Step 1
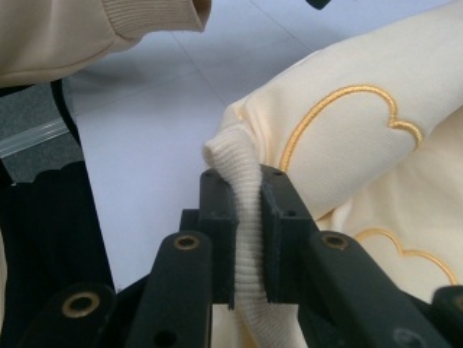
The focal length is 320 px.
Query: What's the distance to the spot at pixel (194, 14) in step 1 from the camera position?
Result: approximately 7.8 inches
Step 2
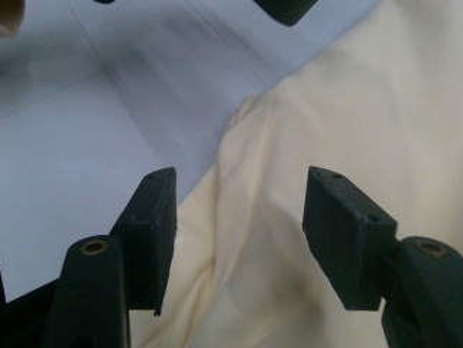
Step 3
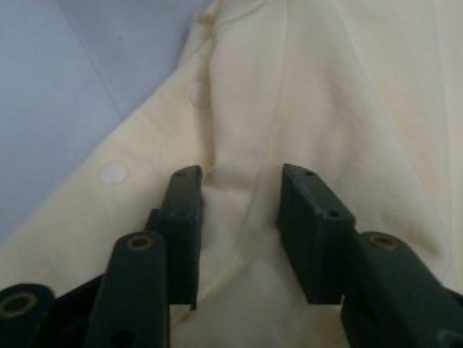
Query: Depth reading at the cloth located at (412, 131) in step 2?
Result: approximately 7.2 inches
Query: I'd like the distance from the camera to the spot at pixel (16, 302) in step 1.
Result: approximately 9.3 inches
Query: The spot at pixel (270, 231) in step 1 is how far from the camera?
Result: approximately 3.2 inches
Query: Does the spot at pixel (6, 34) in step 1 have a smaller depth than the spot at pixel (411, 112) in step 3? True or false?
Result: false
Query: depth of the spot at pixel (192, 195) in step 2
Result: approximately 7.1 inches
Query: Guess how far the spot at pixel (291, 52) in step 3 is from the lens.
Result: approximately 4.4 inches
